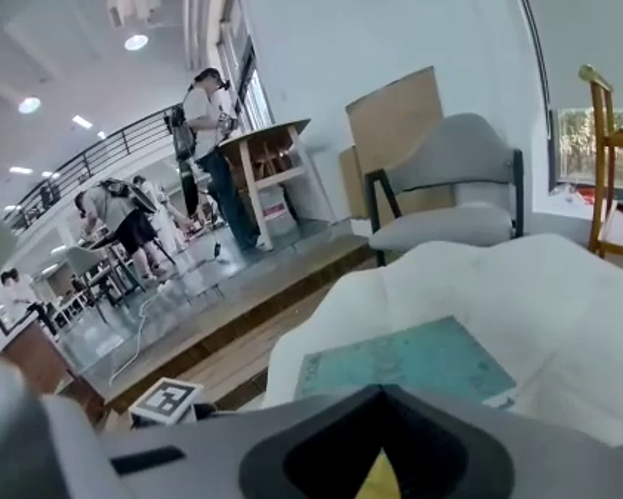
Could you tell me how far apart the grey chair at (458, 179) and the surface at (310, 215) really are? 1515 mm
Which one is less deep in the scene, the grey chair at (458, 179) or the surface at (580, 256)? the surface at (580, 256)
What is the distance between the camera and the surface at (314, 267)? 1291 mm
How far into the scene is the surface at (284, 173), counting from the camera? 1506 mm
